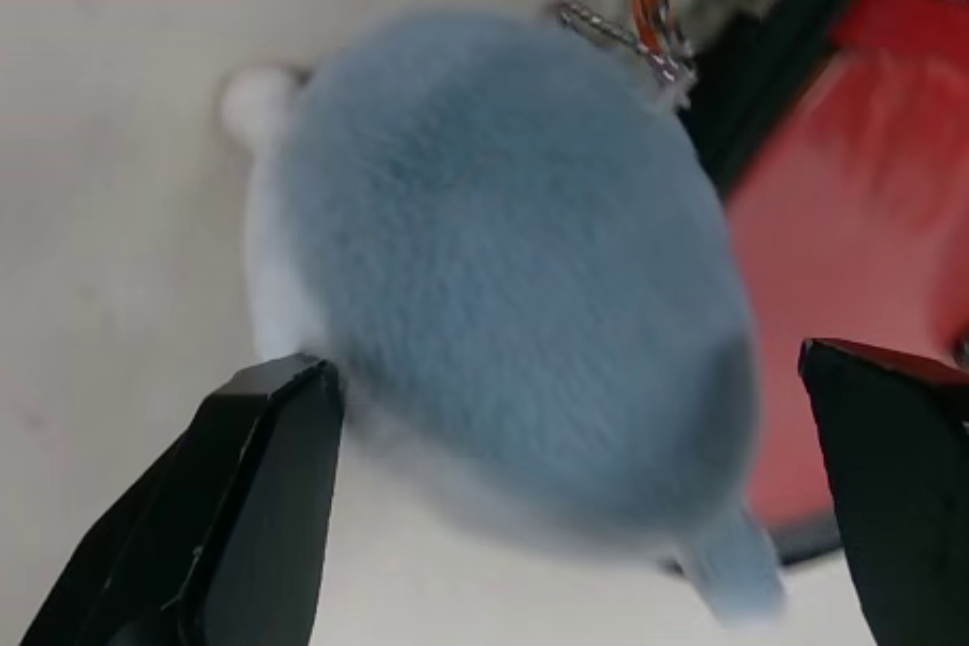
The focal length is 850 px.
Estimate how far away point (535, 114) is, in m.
0.10
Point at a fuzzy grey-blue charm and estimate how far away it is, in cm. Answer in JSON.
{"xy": [508, 309], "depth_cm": 9.3}
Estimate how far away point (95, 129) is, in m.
0.14
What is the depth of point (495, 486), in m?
0.09
